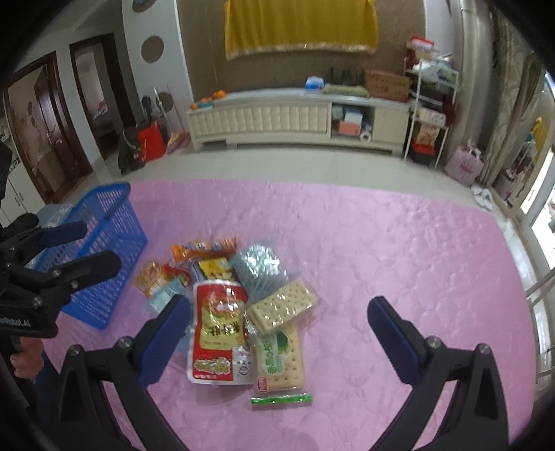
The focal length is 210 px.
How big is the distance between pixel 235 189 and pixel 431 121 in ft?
4.88

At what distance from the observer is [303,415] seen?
0.583 feet

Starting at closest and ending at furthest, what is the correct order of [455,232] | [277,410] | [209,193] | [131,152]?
1. [277,410]
2. [455,232]
3. [209,193]
4. [131,152]

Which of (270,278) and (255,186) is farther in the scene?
(255,186)

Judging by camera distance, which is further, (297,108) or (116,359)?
(297,108)

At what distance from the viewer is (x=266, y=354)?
218 mm

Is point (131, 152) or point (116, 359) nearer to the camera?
point (116, 359)

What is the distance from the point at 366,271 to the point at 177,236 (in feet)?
1.14

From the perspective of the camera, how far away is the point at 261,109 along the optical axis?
1344mm

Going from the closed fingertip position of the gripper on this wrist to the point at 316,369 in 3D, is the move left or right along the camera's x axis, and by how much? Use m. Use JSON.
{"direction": "right", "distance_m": 0.044}

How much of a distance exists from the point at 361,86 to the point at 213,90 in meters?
1.30

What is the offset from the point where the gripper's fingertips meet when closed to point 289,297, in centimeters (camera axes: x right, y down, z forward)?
(1.2, 4.1, 12.8)

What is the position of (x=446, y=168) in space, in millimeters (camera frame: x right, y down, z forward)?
(1313, -530, 1214)

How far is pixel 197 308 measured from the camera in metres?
0.25

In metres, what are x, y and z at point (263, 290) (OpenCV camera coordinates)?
(-0.020, 0.070, 0.266)

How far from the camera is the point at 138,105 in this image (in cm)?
238.2

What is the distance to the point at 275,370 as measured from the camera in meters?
0.20

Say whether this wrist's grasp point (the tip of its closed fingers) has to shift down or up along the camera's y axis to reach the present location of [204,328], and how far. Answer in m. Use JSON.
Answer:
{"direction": "down", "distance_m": 0.074}

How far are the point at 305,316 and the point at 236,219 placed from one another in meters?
0.23

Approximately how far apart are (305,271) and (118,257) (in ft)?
0.83

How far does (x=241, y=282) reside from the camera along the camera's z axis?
0.956 feet

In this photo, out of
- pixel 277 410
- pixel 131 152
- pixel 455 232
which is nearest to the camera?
pixel 277 410

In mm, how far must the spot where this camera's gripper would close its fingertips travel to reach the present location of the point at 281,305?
130

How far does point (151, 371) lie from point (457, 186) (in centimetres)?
181.9

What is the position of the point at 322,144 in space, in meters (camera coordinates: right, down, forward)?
(0.340, -0.717, 1.540)

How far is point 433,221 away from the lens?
0.35 meters

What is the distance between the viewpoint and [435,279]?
27.2 centimetres
